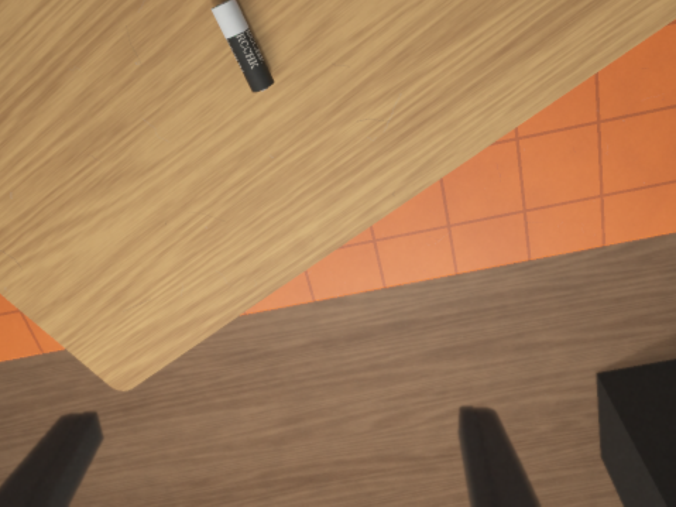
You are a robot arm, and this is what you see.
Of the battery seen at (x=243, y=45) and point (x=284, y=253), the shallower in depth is the battery seen at (x=243, y=45).
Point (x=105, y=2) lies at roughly 0.37 m from the camera.
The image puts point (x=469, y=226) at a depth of 0.44 m.
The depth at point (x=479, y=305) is 1.57 m.
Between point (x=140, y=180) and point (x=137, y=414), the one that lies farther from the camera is point (x=137, y=414).
